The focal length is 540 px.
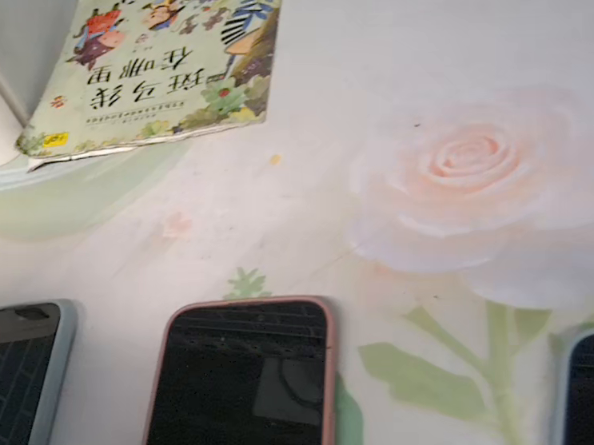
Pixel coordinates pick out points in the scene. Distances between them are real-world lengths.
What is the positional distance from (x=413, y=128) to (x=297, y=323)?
0.118 m

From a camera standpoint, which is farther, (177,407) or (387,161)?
(387,161)

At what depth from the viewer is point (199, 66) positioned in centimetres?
37.8

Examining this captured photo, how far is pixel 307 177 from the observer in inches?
11.79

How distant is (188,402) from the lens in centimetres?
21.9

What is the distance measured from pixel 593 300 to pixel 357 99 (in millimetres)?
148

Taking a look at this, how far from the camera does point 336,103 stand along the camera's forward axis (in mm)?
329

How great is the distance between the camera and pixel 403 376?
22.3 cm

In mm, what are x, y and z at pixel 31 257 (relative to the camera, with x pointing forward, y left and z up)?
(305, 159, -17)

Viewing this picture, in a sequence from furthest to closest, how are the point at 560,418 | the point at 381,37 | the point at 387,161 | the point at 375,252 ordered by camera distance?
the point at 381,37 > the point at 387,161 > the point at 375,252 > the point at 560,418

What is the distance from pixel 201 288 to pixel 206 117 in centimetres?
11.7

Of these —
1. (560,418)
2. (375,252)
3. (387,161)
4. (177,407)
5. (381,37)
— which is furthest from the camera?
(381,37)

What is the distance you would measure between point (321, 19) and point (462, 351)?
0.745 feet

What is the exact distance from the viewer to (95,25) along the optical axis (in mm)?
442

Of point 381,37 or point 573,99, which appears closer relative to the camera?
point 573,99

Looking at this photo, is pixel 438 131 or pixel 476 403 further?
pixel 438 131

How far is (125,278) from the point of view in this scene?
28.0 cm

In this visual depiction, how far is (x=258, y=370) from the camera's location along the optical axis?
0.223 m

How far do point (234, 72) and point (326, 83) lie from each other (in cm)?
6.1

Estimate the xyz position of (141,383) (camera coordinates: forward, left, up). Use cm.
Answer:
(23.7, 6.9, -6.9)

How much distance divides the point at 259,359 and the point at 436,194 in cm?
10.7

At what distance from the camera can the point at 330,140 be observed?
313 millimetres

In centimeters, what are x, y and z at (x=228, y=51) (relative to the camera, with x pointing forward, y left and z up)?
(37.9, 4.8, 10.2)
